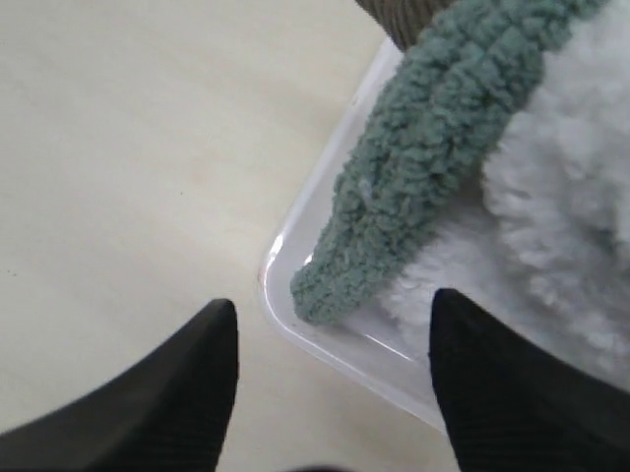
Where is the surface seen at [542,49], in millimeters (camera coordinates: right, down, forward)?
(46, -34, 99)

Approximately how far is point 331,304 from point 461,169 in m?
0.089

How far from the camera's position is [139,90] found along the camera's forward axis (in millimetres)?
292

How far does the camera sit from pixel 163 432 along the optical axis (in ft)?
0.227

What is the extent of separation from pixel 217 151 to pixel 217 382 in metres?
0.190

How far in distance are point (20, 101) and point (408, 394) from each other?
285 mm

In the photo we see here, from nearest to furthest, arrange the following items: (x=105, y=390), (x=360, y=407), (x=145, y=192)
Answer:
1. (x=105, y=390)
2. (x=360, y=407)
3. (x=145, y=192)

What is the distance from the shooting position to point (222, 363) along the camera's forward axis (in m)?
0.103

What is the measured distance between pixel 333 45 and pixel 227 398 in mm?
222

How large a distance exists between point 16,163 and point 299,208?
176mm

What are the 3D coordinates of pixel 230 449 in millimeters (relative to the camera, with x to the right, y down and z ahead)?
(-39, 108, 227)

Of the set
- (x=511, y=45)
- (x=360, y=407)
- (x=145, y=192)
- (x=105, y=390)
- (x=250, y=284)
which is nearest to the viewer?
(x=105, y=390)

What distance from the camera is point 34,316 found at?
26.2 cm

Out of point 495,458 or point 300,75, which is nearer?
point 495,458

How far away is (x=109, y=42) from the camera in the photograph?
30.6 cm

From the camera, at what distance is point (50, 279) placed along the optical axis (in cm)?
26.7

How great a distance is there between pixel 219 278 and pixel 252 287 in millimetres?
19

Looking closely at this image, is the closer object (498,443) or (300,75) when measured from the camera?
(498,443)

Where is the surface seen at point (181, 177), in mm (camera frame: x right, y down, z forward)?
(-74, -22, 271)

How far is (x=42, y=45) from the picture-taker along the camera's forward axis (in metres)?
0.314

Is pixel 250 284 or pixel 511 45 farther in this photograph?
pixel 250 284

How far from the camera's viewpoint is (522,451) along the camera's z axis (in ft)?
0.228

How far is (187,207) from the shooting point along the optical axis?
266 mm
